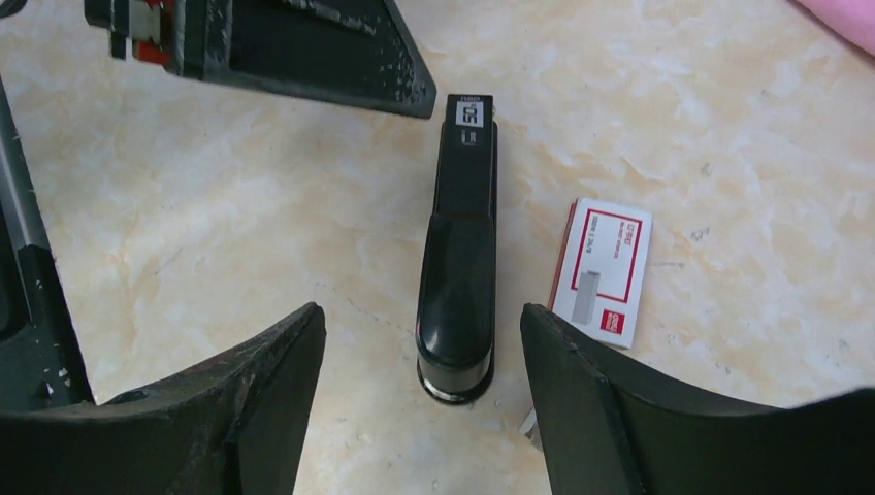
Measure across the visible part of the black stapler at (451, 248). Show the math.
Actual size ≈ 2.7 cm
Edge pixels: (425, 248), (495, 250)
Apparent size = sqrt((495 - 425)^2 + (250 - 248)^2) = 70 px
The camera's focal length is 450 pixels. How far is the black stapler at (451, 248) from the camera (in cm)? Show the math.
Distance from the camera = focal length * actual size / apparent size = 450 * 2.7 / 70 = 17.4 cm
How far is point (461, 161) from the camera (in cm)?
20.0
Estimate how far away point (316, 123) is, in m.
0.268
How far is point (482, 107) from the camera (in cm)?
21.9
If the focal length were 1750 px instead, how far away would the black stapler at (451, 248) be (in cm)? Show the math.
Distance from the camera = focal length * actual size / apparent size = 1750 * 2.7 / 70 = 67.5 cm
